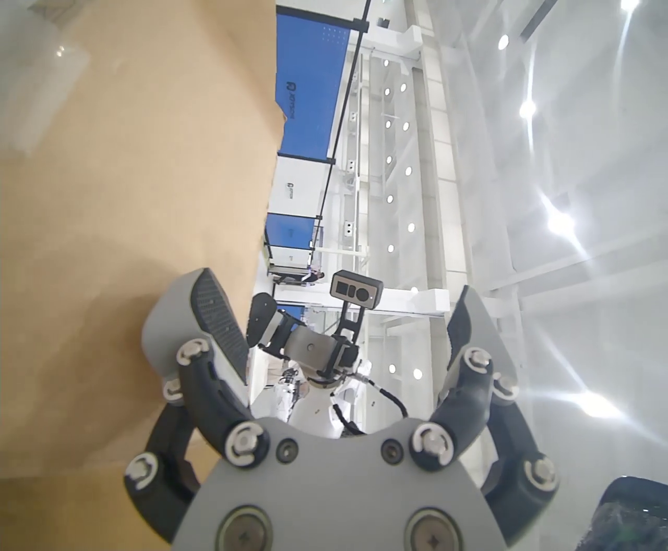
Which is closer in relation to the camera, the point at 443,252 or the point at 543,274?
the point at 543,274

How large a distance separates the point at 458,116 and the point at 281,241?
5.63 metres

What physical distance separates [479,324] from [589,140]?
580.2 centimetres

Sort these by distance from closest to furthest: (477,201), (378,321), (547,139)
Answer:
(547,139) → (477,201) → (378,321)

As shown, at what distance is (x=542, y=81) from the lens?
4374mm

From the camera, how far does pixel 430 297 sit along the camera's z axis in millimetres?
6330

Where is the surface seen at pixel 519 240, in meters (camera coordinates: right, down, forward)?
(3.785, -0.736, 5.210)

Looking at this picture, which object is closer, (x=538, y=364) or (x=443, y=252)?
(x=538, y=364)

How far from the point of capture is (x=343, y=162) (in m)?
7.35

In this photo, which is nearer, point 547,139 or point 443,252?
point 547,139

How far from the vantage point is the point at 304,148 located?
9.122 feet

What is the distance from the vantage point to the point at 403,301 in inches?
259.11

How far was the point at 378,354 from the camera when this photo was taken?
7.81 meters

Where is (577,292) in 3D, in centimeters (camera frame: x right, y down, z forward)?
(402.8, 31.3, 404.2)

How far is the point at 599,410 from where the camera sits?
11.071ft

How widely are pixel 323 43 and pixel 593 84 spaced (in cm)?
468.0

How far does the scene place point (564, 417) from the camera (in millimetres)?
3966

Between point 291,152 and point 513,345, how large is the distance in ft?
20.32

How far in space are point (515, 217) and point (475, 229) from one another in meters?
0.99

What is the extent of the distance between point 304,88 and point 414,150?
19.755ft

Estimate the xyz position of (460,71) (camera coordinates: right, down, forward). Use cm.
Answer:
(307.0, -530.1, 618.6)

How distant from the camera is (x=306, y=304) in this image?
663.4cm

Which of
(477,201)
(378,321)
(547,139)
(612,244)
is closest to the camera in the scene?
(612,244)
